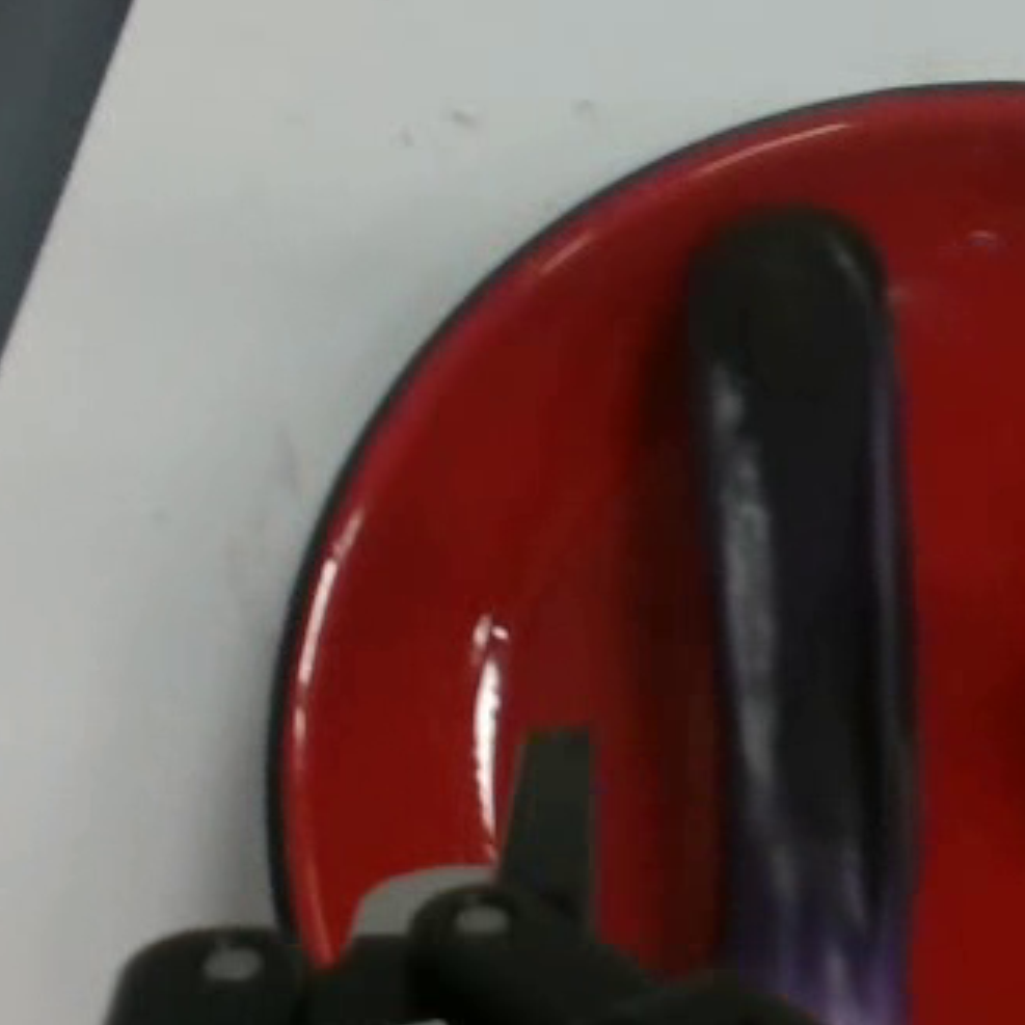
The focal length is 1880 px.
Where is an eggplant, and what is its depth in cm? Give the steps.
Location: (789, 297)
Edges: (717, 641), (910, 629)
Apparent span = √((910 − 717)² + (641 − 629)²) = 193 px
Actual span ≈ 3.2 cm
Distance from the camera = focal length × actual span ÷ apparent span = 1880 × 3.2 ÷ 193 = 31.2 cm
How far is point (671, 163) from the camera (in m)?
0.346
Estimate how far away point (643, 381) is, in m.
0.356
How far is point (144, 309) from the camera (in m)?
0.390
